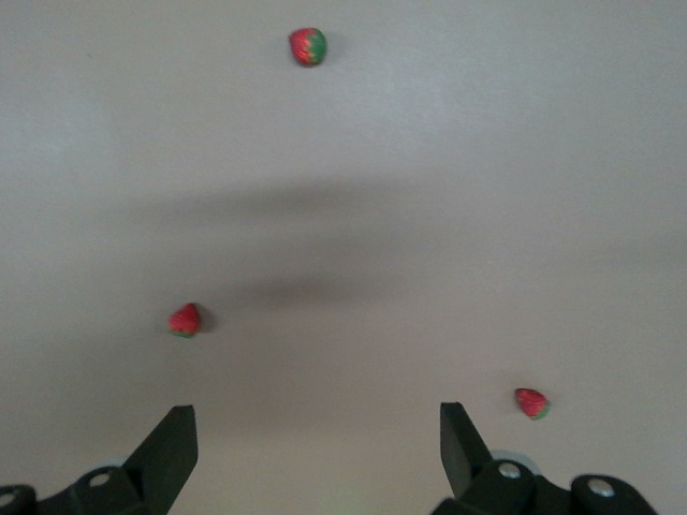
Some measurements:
How far into the scene is the surface at <243, 282>, counting from the camera? Answer: 465 millimetres
distance camera the surface at <184, 392> Answer: 508 millimetres
The surface at <553, 338> or the surface at <466, 485>, which one's closer? Answer: the surface at <466, 485>
Depth estimate for the surface at <90, 134>, please. Answer: 422 millimetres
How far back from the lens is the surface at <417, 70>? Answer: 398 millimetres
Does the surface at <643, 351> sit beyond the 200 millimetres mark from the camera? Answer yes or no. Answer: yes
